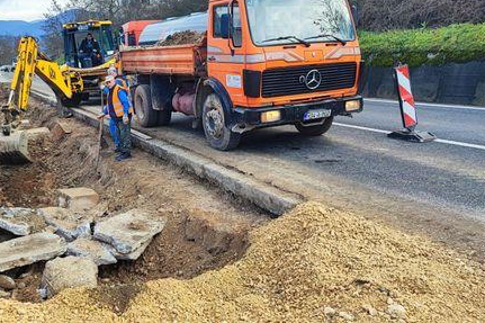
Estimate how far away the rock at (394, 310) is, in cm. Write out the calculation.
Edge pixels: (385, 310), (406, 310)
Actual span ~ 12.6 cm
Apparent span = 406 - 385 = 21 px
Focal length ~ 490 px
Depth = focal length * actual span / apparent span = 490 * 12.6 / 21 = 294.0 cm
